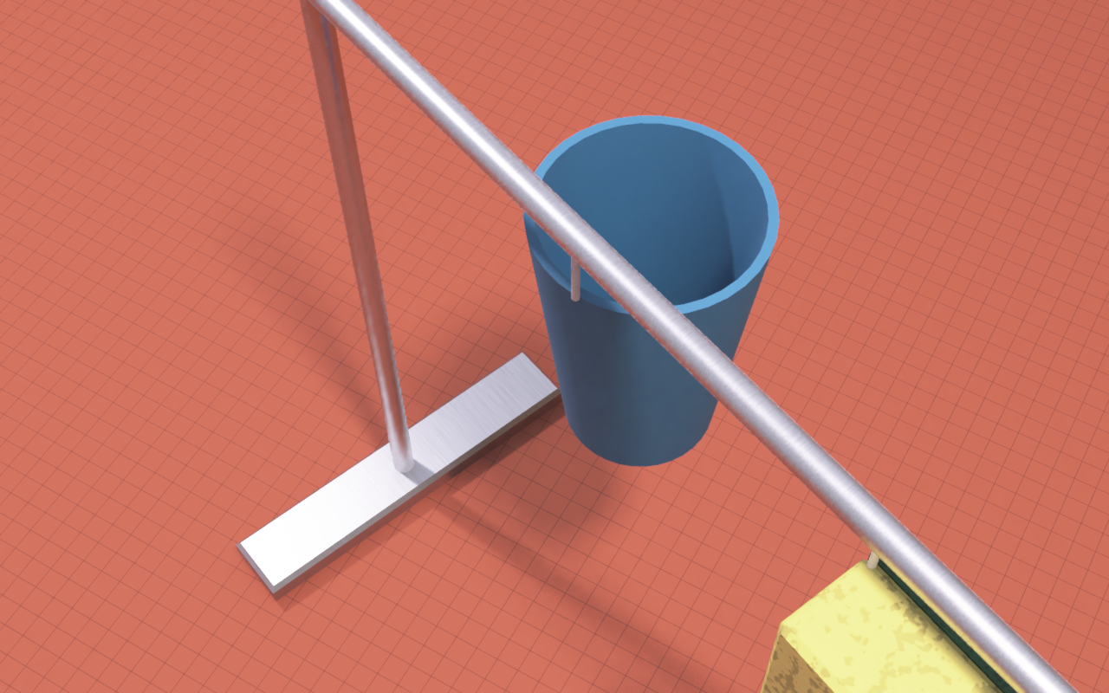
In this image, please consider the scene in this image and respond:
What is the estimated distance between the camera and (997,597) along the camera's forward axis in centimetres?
66.5

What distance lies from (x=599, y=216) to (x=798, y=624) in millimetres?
167

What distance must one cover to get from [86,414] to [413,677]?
20.6cm

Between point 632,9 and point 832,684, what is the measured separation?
1.901 feet

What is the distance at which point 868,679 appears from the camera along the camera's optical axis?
349 mm

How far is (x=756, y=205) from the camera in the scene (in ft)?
1.47

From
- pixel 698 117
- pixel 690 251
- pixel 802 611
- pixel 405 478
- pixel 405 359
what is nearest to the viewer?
pixel 802 611

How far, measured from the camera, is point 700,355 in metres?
0.37

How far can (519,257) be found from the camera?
76.9 centimetres

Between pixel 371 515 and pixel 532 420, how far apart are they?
0.09m

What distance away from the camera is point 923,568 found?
341mm

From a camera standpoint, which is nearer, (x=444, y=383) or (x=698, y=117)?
(x=444, y=383)

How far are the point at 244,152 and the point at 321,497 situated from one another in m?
0.22

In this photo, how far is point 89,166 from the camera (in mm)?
805

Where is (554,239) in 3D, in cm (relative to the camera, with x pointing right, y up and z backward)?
(0.0, 2.8, -39.9)

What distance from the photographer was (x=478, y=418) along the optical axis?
704 mm

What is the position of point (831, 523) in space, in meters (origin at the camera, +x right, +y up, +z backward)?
(0.123, -0.079, -0.686)

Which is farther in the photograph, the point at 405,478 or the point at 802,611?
the point at 405,478

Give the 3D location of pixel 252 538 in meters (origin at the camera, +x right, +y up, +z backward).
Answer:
(-0.131, -0.084, -0.672)

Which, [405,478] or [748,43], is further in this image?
[748,43]

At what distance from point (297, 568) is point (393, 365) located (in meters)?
0.11

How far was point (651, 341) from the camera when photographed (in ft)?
1.41

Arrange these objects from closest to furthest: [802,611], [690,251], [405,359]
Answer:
[802,611] → [690,251] → [405,359]
